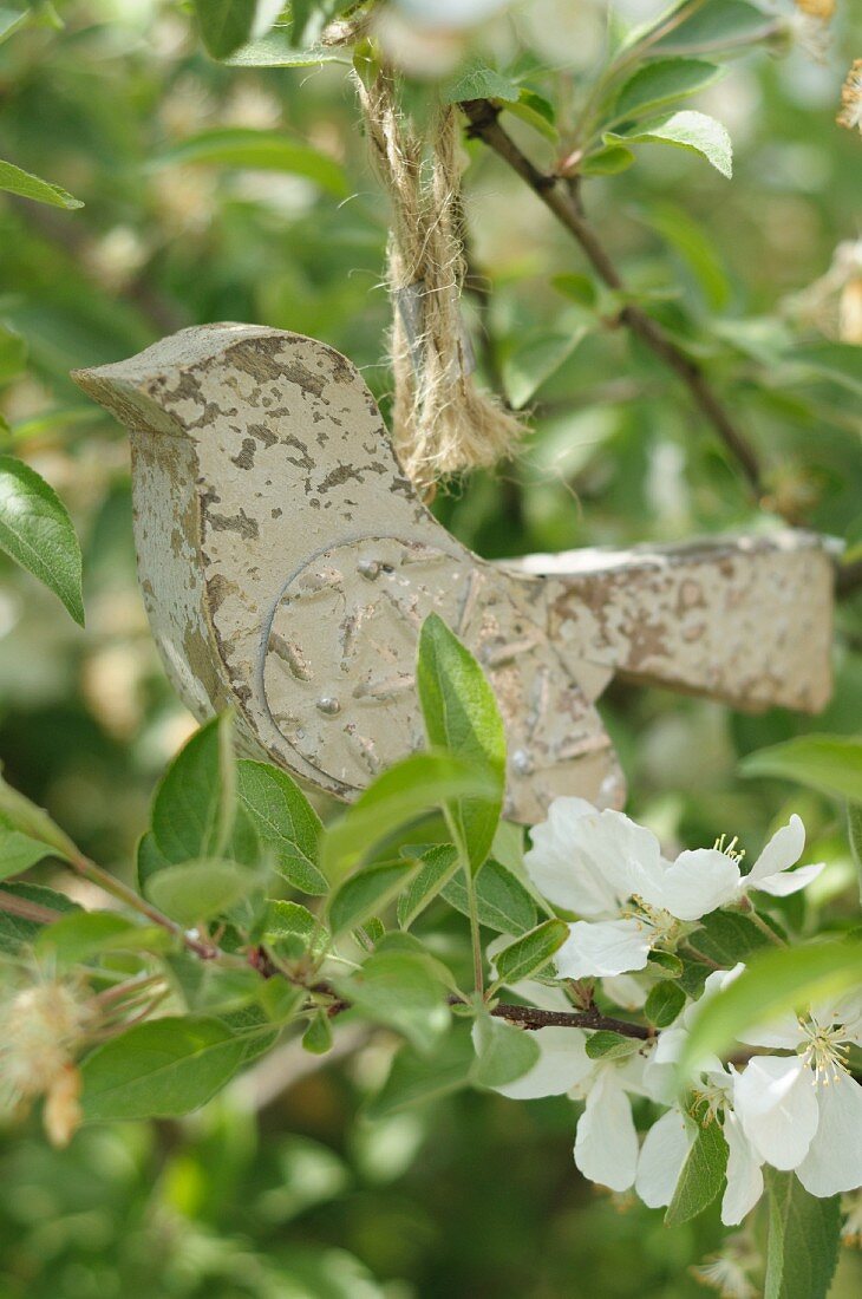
Between the white blossom at 641,883 and the wooden bird figurine at 370,563, who has larger size in reality? Answer in a sentence.
Comparing the real dimensions of the white blossom at 641,883 and the wooden bird figurine at 370,563, the bigger is the wooden bird figurine.
Between the white blossom at 641,883 and the tree branch at 613,278, which is further from where the shot was taken? Answer in a sentence.
Of the tree branch at 613,278 and the white blossom at 641,883, the one with the larger depth is the tree branch.
Camera-to-wooden bird figurine at 370,563 range? (in centimeters) Answer in a sentence.
The distance between the lens and the wooden bird figurine at 370,563 is 26.8cm.
